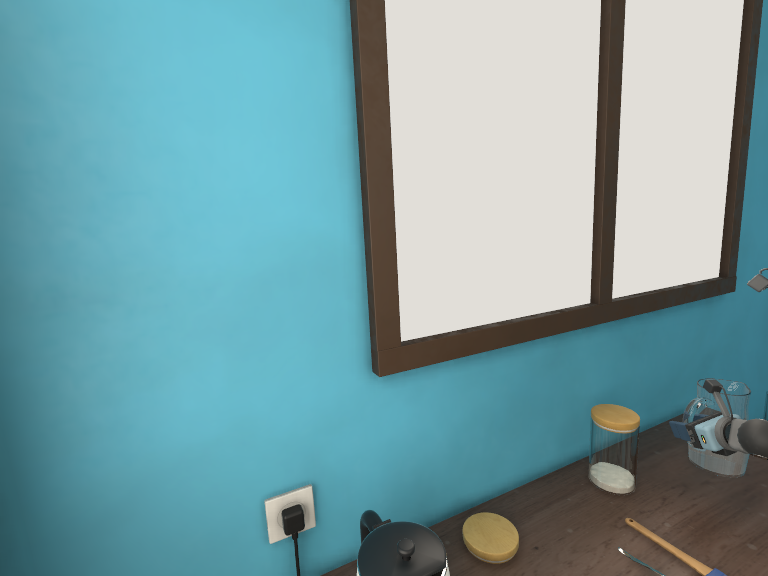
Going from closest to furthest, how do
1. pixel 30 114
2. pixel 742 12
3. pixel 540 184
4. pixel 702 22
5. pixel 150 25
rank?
pixel 30 114
pixel 150 25
pixel 540 184
pixel 702 22
pixel 742 12

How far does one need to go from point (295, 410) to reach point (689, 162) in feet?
3.997

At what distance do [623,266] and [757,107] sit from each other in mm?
764

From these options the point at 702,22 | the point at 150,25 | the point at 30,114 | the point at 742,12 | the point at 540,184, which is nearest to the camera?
the point at 30,114

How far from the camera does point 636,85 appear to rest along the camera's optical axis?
955 millimetres

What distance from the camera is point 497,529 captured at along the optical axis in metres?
0.799

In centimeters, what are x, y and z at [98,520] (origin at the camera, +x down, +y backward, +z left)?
(33.9, -57.4, 41.6)

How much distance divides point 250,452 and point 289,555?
0.735ft

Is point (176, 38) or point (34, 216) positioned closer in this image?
point (34, 216)

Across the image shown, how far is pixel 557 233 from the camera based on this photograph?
902 mm

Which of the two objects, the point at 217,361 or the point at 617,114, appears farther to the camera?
the point at 617,114

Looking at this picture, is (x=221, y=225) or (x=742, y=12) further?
(x=742, y=12)

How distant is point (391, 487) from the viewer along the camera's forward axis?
796mm

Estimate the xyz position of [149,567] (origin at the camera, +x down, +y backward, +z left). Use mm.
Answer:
(435, -613, 365)

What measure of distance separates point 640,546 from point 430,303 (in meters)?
0.629

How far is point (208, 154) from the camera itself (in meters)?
0.576

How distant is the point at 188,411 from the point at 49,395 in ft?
0.570

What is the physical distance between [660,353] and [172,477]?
1.273 m

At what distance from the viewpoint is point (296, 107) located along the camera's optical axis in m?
0.621

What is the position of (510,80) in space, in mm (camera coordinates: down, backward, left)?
(-416, -789, -254)

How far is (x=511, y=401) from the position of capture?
0.915 m

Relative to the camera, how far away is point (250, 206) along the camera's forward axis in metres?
0.610

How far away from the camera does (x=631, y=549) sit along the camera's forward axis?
76.5 cm
